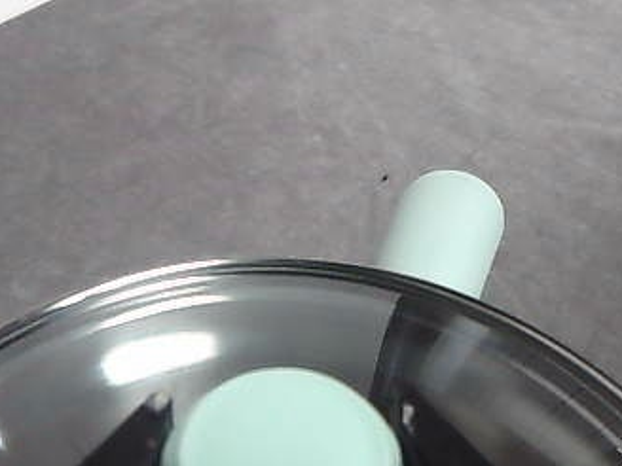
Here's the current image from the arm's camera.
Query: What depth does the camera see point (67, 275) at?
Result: It's 39.0 cm away.
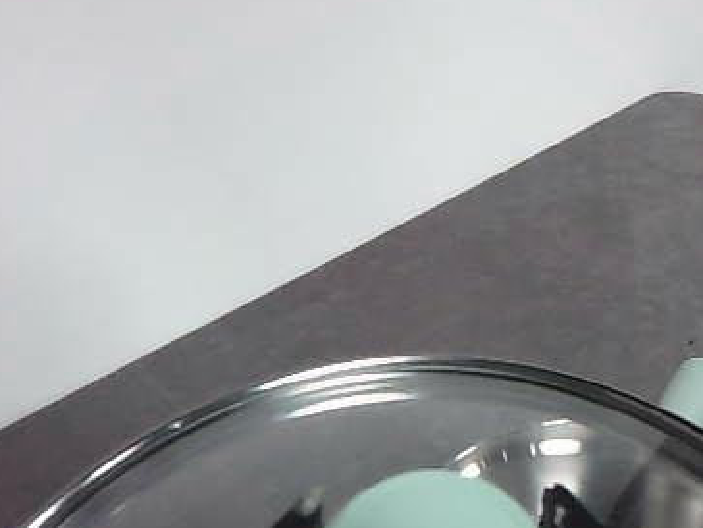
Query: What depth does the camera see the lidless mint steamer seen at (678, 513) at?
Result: It's 15.7 cm away.
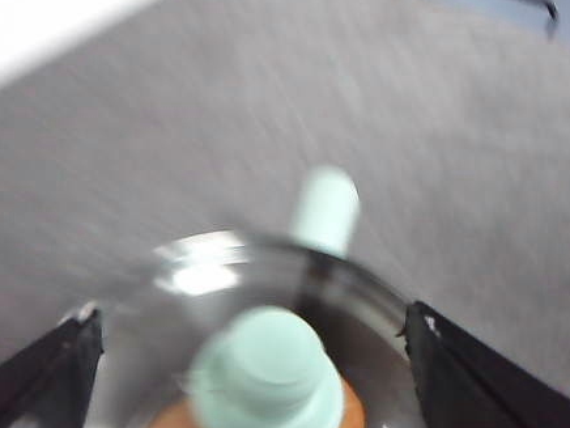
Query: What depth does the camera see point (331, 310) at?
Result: It's 26.0 cm away.
